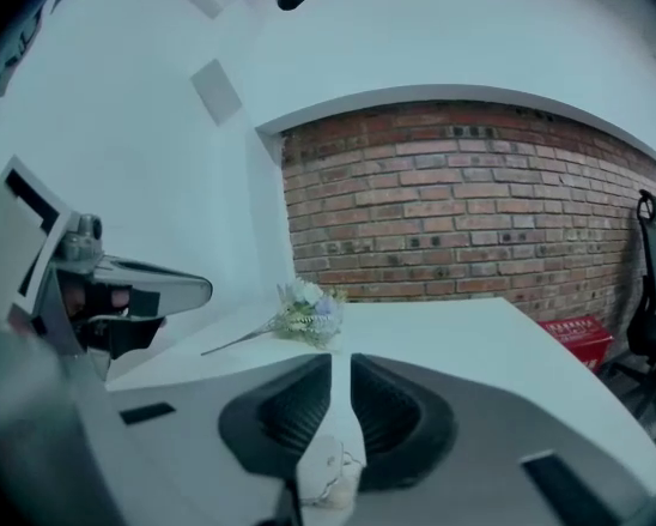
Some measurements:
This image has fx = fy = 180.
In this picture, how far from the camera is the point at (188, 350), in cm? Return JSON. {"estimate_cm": 32.5}
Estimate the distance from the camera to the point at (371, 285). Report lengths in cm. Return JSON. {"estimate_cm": 69.9}
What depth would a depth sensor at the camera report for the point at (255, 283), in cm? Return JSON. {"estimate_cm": 63.0}
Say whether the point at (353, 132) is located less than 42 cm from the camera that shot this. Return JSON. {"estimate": false}
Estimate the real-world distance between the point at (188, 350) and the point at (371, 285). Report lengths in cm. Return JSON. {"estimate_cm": 62.1}
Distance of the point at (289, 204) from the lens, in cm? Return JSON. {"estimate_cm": 75.9}
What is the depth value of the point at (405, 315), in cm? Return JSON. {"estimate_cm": 39.7}
